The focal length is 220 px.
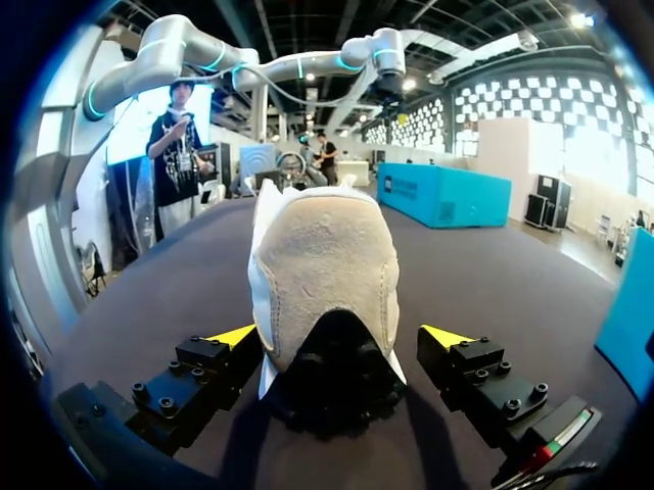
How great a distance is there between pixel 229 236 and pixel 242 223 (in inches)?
4.17

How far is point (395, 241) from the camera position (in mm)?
374

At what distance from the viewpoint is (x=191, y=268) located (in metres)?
0.27

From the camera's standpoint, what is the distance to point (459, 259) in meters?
0.30

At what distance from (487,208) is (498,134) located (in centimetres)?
580.3

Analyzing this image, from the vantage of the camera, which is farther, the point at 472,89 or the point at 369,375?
the point at 472,89

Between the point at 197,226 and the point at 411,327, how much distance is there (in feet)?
1.82

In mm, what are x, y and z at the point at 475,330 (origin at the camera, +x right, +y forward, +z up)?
(126, 163, -74)

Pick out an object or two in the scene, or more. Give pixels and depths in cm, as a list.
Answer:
- loose shoe (321,265): 7.1 cm

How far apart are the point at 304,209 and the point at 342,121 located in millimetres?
8087

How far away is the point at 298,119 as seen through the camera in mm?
6544

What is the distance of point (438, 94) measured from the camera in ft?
16.22

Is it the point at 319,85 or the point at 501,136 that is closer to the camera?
the point at 501,136

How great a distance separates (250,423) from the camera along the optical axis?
0.09 m

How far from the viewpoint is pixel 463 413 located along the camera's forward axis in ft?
0.30

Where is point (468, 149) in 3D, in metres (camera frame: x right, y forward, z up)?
(3.611, 4.834, 2.888)

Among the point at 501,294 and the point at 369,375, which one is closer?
the point at 369,375

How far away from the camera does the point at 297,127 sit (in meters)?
6.64
